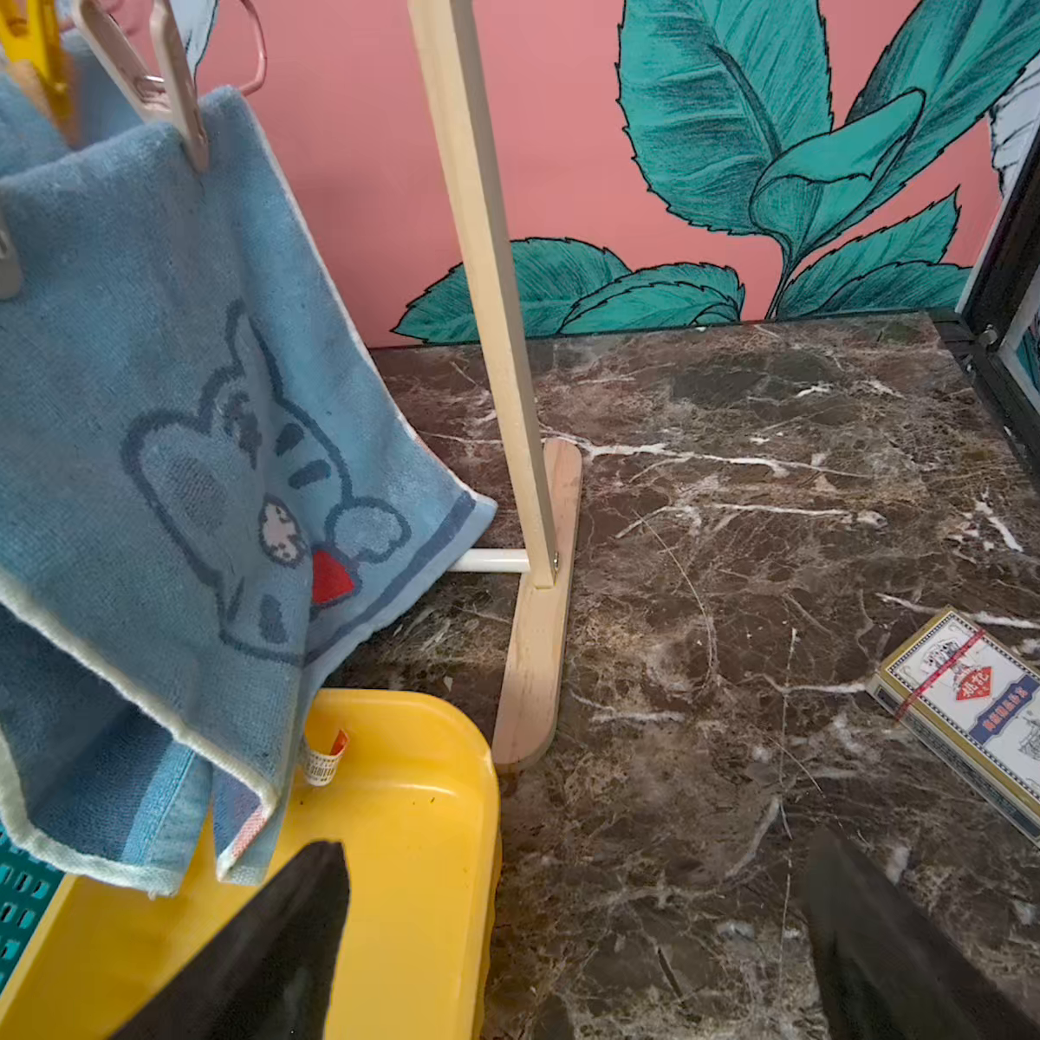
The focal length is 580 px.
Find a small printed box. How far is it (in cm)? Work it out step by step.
Location: (1033, 749)
Endpoints: (955, 770), (1038, 673)
Size in pixels = √((1038 - 955)² + (770 - 673)²) = 128 px
True size ≈ 5.9 cm
Depth = focal length × true size / size in pixels = 580 × 5.9 / 128 = 26.7 cm
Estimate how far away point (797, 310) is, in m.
0.541
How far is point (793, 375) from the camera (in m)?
0.454
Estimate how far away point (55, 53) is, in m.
0.199
